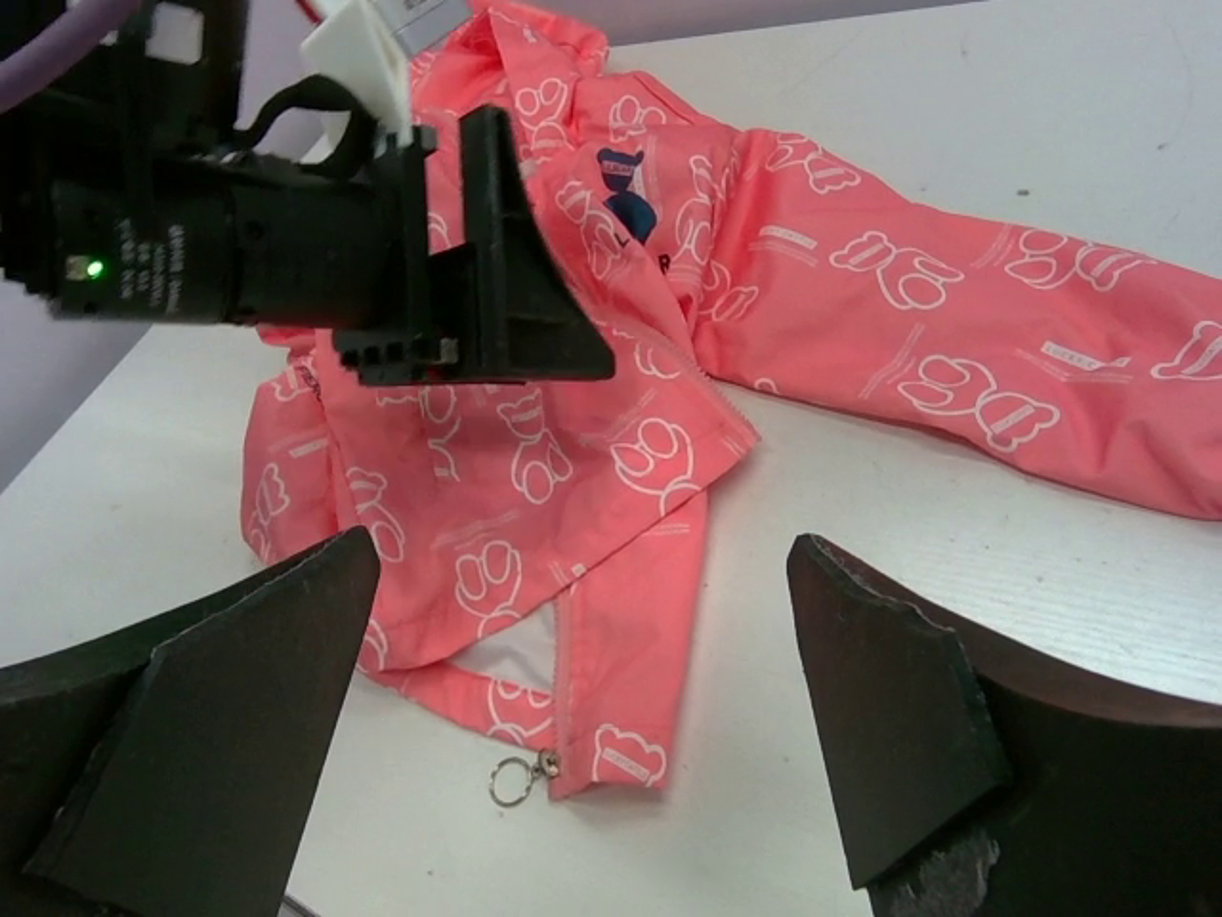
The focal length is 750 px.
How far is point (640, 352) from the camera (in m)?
0.396
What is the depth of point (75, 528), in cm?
56.5
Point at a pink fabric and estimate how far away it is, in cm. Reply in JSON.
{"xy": [787, 276], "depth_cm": 40.7}
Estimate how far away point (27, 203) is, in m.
0.212
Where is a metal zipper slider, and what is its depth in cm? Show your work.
Location: (545, 768)
Edge pixels: (493, 797), (552, 751)
Size in pixels = sqrt((552 - 493)**2 + (797 - 751)**2) = 75 px
Actual size ~ 3.4 cm
Depth = focal length * actual size / size in pixels = 750 * 3.4 / 75 = 34.0 cm
